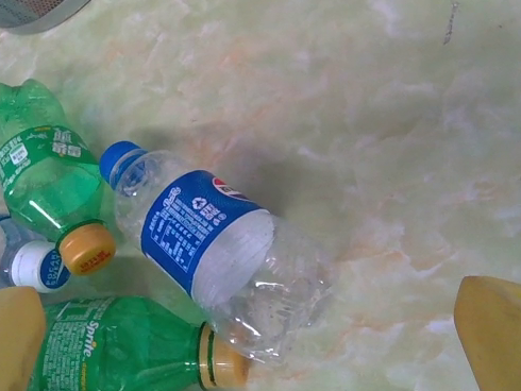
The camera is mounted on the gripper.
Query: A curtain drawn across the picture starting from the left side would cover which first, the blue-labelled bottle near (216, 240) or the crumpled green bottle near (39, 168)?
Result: the crumpled green bottle
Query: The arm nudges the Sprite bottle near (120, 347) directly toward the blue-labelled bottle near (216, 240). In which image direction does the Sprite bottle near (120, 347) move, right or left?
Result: right
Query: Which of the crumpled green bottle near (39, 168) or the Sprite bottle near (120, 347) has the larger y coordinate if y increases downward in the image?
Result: the Sprite bottle
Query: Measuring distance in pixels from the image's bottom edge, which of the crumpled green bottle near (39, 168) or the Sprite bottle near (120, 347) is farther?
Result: the crumpled green bottle
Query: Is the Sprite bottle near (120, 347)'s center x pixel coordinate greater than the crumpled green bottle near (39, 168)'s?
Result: yes
